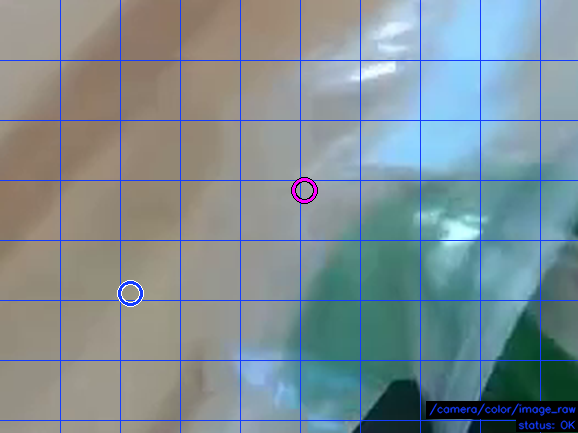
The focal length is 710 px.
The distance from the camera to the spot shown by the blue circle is 10.6 in.
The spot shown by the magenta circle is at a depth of 10.8 in.
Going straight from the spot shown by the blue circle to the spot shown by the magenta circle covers 3.0 in.
